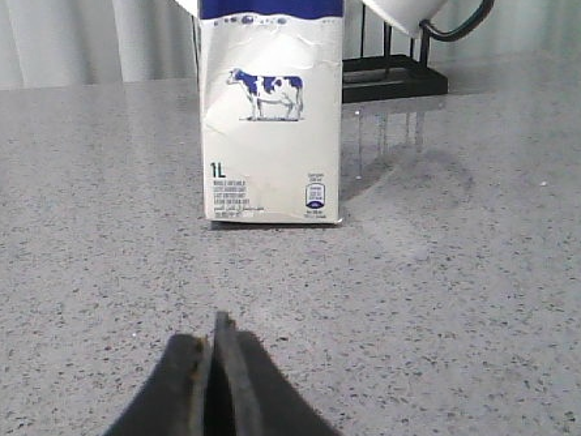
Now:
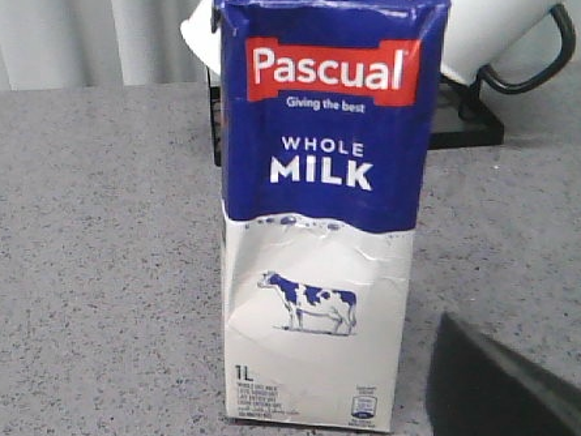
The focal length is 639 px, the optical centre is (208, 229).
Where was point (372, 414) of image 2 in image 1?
[322, 203]
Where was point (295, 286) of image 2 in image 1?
[255, 79]
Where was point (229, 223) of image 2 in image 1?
[202, 25]
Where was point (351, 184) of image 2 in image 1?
out of view
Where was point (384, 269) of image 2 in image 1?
[321, 52]
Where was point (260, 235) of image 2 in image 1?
[226, 34]
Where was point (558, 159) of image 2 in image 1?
[491, 98]
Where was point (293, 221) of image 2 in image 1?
[251, 20]
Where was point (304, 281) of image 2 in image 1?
[262, 73]
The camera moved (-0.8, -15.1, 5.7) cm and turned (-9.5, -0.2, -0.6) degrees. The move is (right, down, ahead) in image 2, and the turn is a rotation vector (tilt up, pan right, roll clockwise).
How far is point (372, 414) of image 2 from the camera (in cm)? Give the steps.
Same point in image 1: (322, 203)
Lens distortion: small
With the camera's turn undone = (322, 203) rotated by (9.5, 0.2, 0.6) degrees = (328, 96)
Disparity in y = 96 - 414 = -318 px
Pixels from centre = 96 - 229 = -133 px
Depth = (focal length * move down - pixels from centre * move ahead) / disparity = (639 * (-15.1) - (-133) * 5.7) / (-318) = (-9648.9 - (-758.1)) / (-318) = -8890.8 / (-318) = 28.0 cm
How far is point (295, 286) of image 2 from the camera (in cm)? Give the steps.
Same point in image 1: (255, 79)
Lens distortion: small
With the camera's turn undone = (255, 79) rotated by (9.5, 0.2, 0.6) degrees = (262, -38)
Disparity in y = -38 - 286 = -324 px
Pixels from centre = -38 - 229 = -267 px
Depth = (focal length * move down - pixels from centre * move ahead) / disparity = (639 * (-15.1) - (-267) * 5.7) / (-324) = (-9648.9 - (-1521.9)) / (-324) = -8127 / (-324) = 25.1 cm
